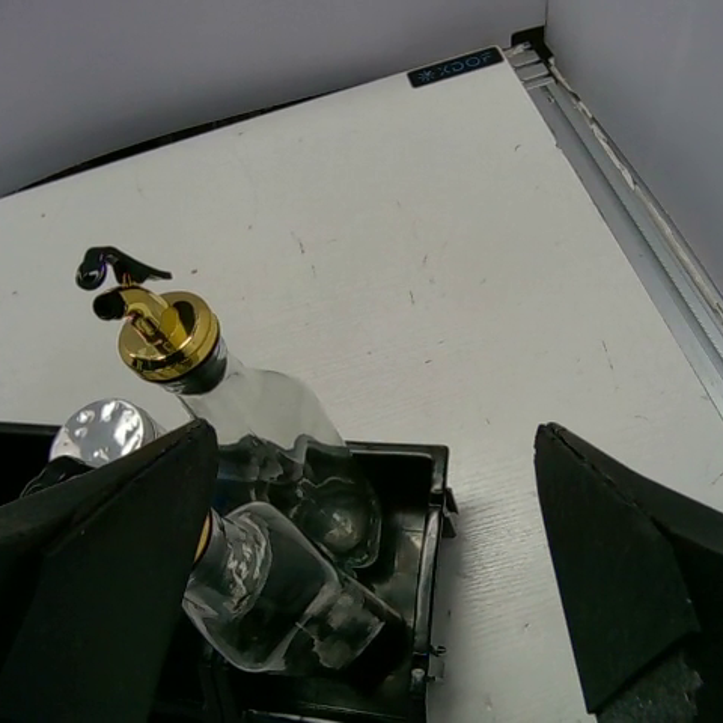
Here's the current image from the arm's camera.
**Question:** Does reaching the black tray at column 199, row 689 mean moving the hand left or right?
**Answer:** The black tray? left.

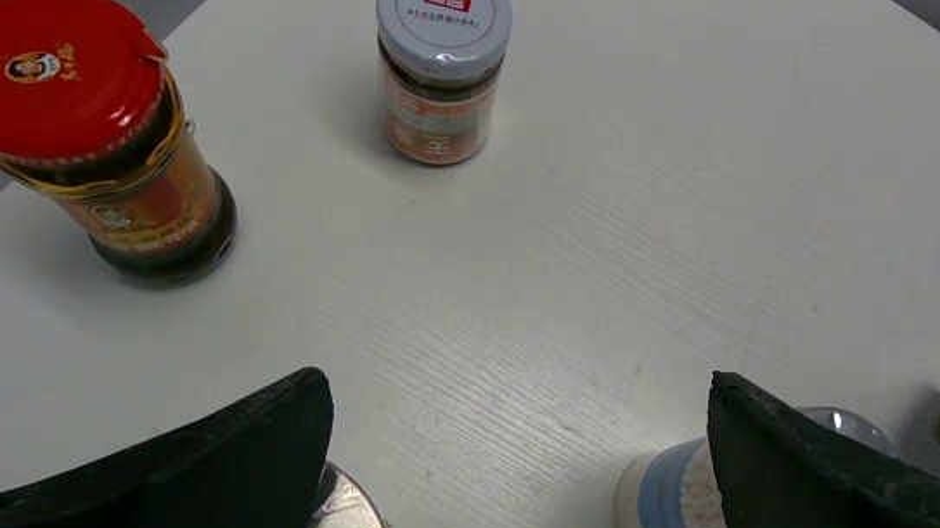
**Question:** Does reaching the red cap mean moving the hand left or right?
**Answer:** The red cap? left.

